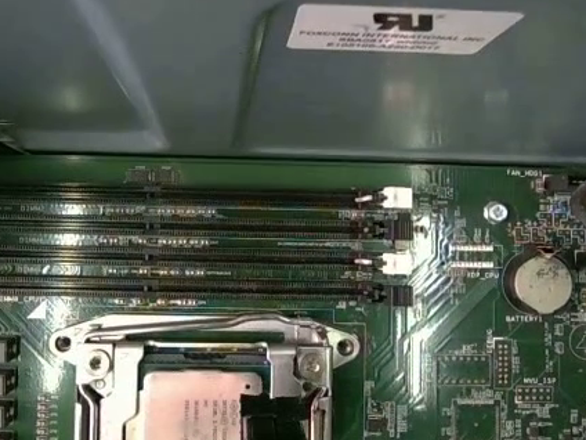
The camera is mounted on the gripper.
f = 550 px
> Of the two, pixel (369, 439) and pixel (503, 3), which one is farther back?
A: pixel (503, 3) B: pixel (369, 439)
B: pixel (369, 439)
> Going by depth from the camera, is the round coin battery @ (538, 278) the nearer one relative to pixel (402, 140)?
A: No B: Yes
A: No
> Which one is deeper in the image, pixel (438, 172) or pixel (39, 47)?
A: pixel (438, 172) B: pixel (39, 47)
A: pixel (438, 172)
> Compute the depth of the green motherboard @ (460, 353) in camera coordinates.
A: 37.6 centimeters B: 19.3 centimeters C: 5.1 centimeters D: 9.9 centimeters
B: 19.3 centimeters
